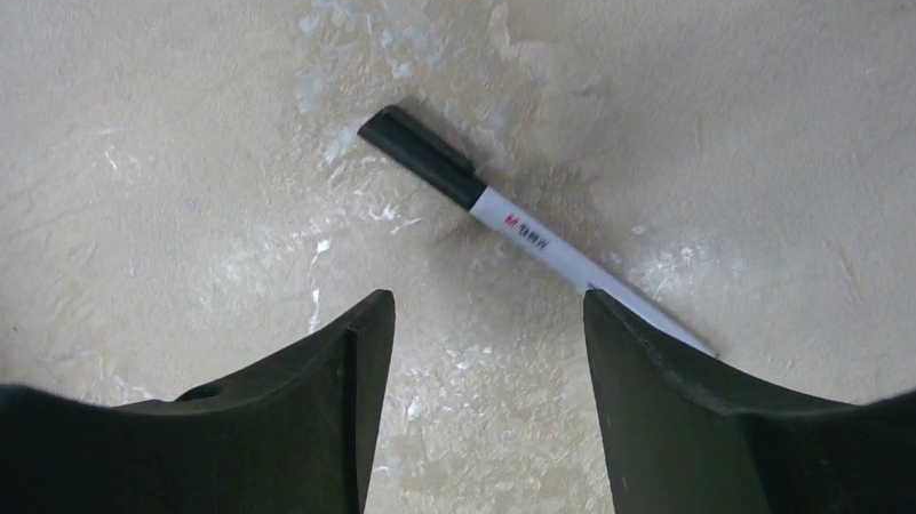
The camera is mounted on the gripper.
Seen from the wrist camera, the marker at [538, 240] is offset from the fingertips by 1.6 cm right.
